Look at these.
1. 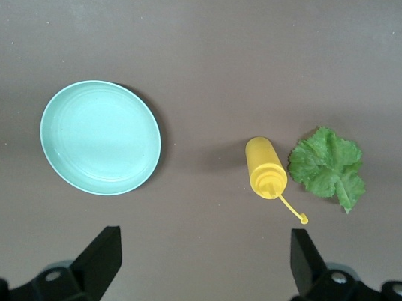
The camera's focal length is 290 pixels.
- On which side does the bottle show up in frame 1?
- Right.
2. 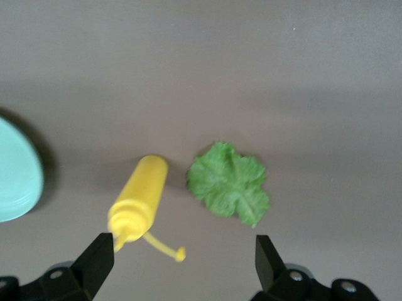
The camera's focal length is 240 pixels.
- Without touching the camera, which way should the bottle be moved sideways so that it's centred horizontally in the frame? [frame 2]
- Right.
